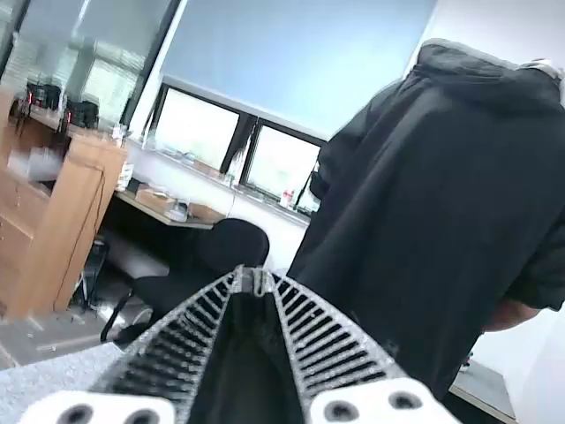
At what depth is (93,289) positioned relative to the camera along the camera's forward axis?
228.0 centimetres

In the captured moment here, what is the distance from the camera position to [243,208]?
2.279 m

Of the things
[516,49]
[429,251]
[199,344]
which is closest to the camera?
[199,344]

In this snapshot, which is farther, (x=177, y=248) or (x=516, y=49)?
(x=177, y=248)

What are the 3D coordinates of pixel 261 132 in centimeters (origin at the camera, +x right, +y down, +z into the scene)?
(-6.6, -44.1, 237.9)

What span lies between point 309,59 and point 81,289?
1.798 m

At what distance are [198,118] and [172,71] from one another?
39.7 centimetres

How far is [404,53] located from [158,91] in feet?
5.228

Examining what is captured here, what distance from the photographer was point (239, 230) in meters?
2.142

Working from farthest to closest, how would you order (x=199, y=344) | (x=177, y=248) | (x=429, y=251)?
(x=177, y=248) → (x=429, y=251) → (x=199, y=344)

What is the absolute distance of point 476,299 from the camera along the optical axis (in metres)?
0.536

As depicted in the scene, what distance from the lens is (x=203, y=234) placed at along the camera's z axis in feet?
7.119

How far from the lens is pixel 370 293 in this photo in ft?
1.950

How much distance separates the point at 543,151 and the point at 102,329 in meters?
2.090

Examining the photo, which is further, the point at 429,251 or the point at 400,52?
the point at 400,52

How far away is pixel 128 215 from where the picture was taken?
247.5cm

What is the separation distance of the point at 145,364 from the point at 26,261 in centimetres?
211.5

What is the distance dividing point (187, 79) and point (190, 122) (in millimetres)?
286

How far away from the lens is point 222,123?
2501mm

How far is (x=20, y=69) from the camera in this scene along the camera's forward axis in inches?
95.11

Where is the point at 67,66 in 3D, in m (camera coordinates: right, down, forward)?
(-1.310, -0.897, 2.573)

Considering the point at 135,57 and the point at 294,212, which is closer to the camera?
the point at 294,212

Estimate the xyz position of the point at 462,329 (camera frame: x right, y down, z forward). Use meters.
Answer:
(0.255, 0.164, 0.544)
